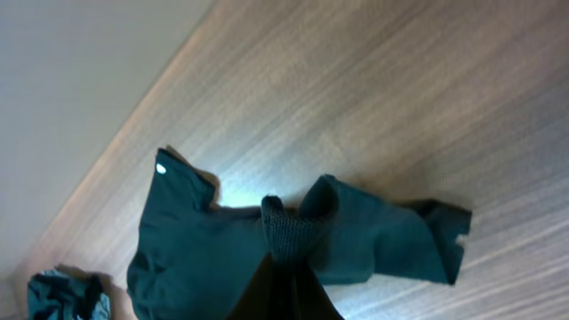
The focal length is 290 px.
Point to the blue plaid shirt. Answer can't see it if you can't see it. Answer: can't see it
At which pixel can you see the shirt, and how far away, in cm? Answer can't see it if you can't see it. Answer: [205, 259], 48.7 centimetres
